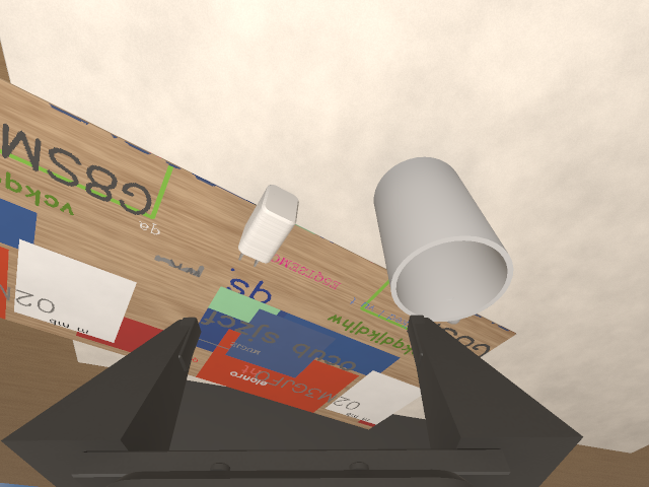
distance camera the mug at pixel [430, 218]
18.5 centimetres.
Let me know the depth of the plug at pixel [269, 224].
23.2 centimetres.
i need the depth for the surface at [95, 169]
25.0 centimetres.
How far back from the lens is the surface at [184, 147]?
24.0 centimetres.
Tell me how far it is between the plug at pixel [269, 224] and the mug at pixel [430, 218].
10.5 centimetres.
